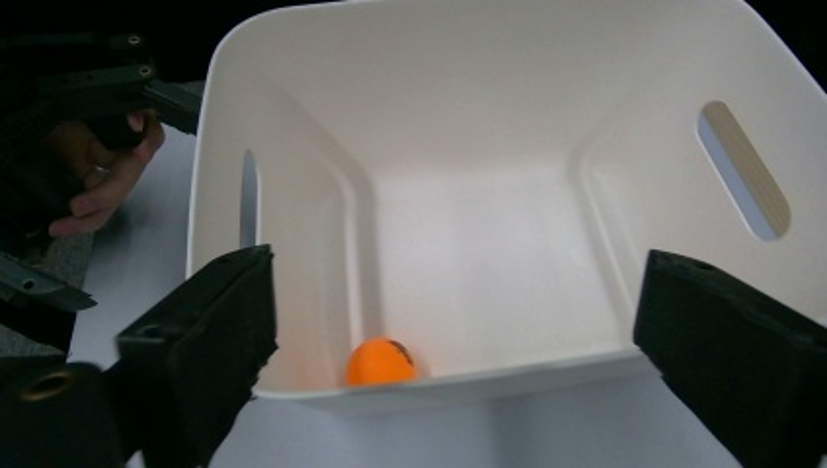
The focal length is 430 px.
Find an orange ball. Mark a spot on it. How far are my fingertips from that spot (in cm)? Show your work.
Where the fingertips would meet: pixel (446, 258), depth ≈ 11.2 cm
Orange ball: pixel (381, 363), depth ≈ 24.3 cm
Ahead = object depth − fingertip depth = 24.3 − 11.2 = 13.1 cm
Right of the fingertips ≈ -2.7 cm
Down from the fingertips ≈ 6.8 cm
Total distance = √(ahead² + right² + down²) = √(13.1² + (-2.7)² + 6.8²) = 15.0 cm
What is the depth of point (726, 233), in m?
0.23
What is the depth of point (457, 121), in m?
0.29
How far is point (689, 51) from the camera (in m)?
0.24
